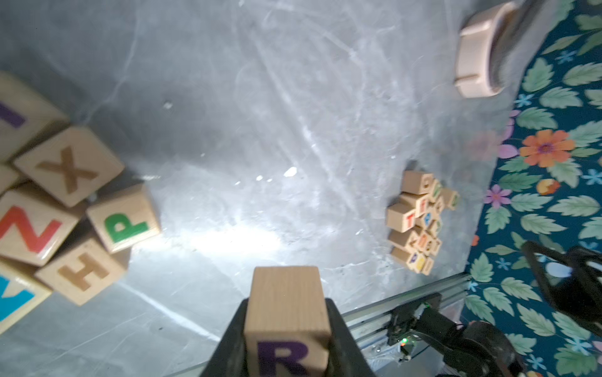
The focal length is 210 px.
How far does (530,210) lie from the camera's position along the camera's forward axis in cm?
54.2

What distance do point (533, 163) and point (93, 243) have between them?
2.787 feet

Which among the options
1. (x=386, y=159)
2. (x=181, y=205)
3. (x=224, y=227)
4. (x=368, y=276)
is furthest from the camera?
(x=368, y=276)

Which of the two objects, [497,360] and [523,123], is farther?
[523,123]

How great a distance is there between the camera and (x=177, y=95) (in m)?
0.153

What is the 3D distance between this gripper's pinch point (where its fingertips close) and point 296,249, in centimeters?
15.0

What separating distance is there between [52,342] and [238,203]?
0.503ft

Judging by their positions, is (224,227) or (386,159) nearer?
(224,227)

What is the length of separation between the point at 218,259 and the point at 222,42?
0.170 metres

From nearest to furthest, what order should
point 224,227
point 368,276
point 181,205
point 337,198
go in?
point 181,205, point 224,227, point 337,198, point 368,276

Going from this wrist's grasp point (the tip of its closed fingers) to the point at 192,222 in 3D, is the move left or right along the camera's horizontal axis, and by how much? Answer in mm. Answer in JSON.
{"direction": "left", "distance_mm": 83}

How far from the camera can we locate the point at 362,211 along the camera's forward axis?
296 mm

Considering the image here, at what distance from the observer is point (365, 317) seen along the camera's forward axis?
347mm

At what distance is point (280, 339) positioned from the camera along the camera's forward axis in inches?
2.60

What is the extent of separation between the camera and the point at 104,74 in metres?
0.131

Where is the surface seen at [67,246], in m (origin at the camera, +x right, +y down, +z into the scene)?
(-0.129, 0.031, 0.121)

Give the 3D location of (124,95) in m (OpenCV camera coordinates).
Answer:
(-0.109, -0.058, 0.138)

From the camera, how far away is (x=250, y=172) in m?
0.195

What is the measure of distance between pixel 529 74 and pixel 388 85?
0.578 m

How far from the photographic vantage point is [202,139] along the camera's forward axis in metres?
0.168

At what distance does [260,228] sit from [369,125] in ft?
0.591

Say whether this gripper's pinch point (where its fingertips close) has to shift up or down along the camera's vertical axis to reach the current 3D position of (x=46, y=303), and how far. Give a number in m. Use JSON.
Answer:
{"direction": "down", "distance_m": 0.020}

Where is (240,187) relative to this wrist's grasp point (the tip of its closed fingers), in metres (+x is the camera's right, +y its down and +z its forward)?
(-0.047, -0.053, 0.098)

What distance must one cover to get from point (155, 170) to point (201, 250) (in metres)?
0.074

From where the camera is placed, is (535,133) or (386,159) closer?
(386,159)

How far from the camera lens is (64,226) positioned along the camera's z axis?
0.371ft

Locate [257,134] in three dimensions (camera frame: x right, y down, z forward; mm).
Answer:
(-31, -47, 191)
